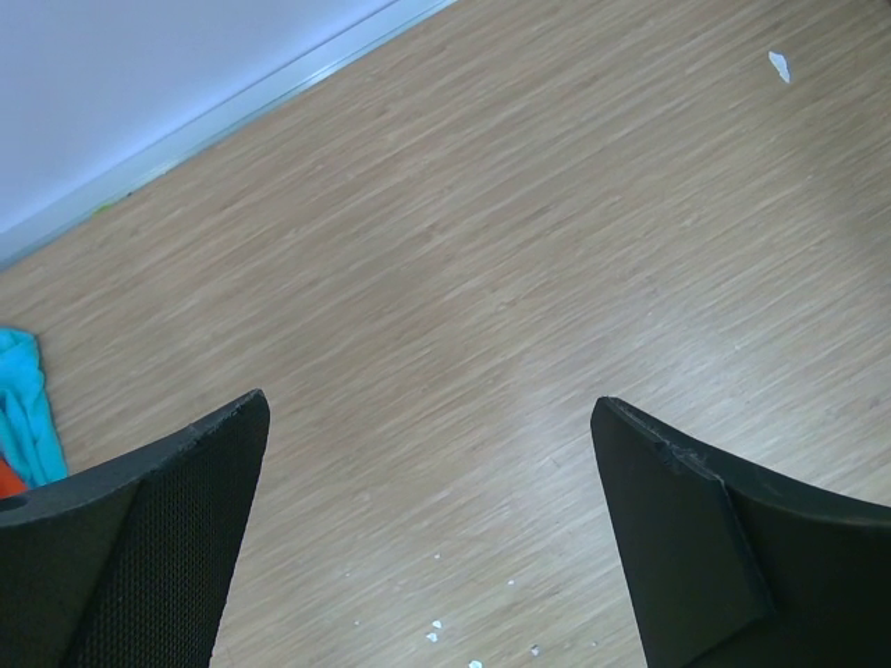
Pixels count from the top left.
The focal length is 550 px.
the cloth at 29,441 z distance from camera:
43.4 cm
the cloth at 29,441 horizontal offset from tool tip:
Left: 33.0 cm
